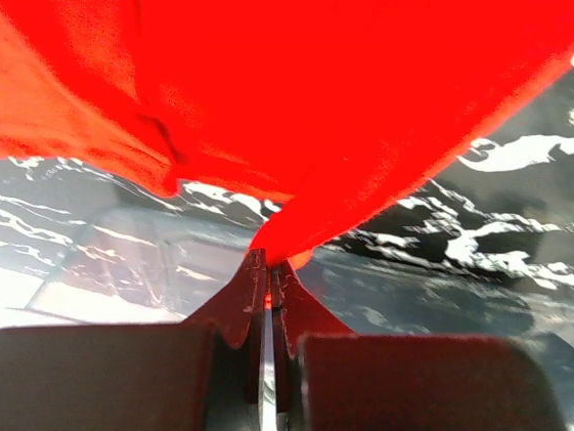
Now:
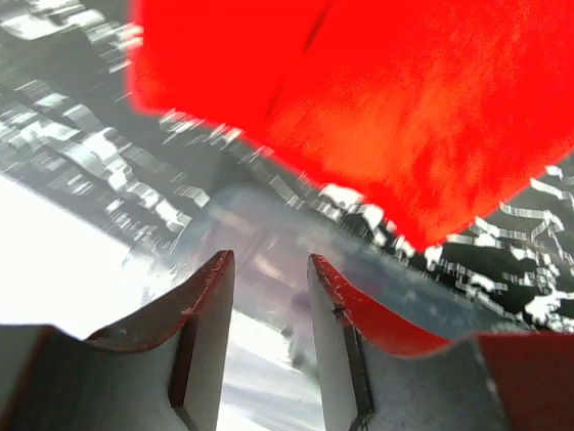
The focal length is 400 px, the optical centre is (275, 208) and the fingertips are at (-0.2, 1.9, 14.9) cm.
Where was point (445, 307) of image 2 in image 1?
[367, 277]
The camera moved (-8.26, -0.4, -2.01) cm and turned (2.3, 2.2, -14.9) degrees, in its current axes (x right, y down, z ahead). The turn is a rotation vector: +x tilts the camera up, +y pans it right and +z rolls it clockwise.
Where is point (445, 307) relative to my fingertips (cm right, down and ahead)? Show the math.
Same point in image 1: (367, 277)
Lens distortion: small
Without the rotation = (367, 277) rotated by (-2.3, -2.2, 14.9) degrees = (329, 312)
Disparity in x = 329 - 445 = -116 px
Pixels from centre = 329 - 275 = 54 px
Depth = (focal length * move right - pixels from centre * move ahead) / disparity = (400 * (-8.26) - 54 * (-2.01)) / (-116) = (-3304 - (-108.54)) / (-116) = -3195.46 / (-116) = 27.5 cm
Right of the camera = (x - centre x) * depth / focal length = (445 - 275) * 27.5 / 400 = 11.7 cm
Down from the camera = (y - centre y) * depth / focal length = (307 - 208) * 27.5 / 400 = 6.8 cm
Offset = (right, down, depth) - fingertips = (11.7, 6.8, 27.5) - (-0.2, 1.9, 14.9) = (11.9, 4.9, 12.6) cm
Is that point where the fingertips would close? no
